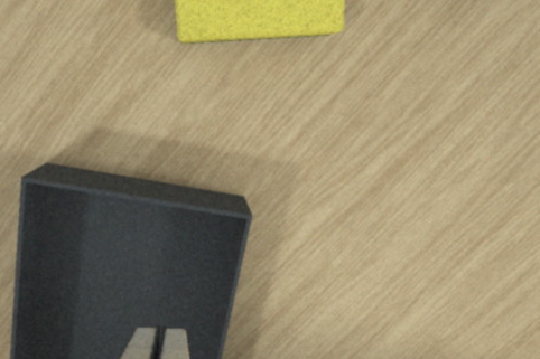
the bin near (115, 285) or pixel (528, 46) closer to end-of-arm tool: the bin
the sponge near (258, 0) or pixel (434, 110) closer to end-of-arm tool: the sponge near (258, 0)
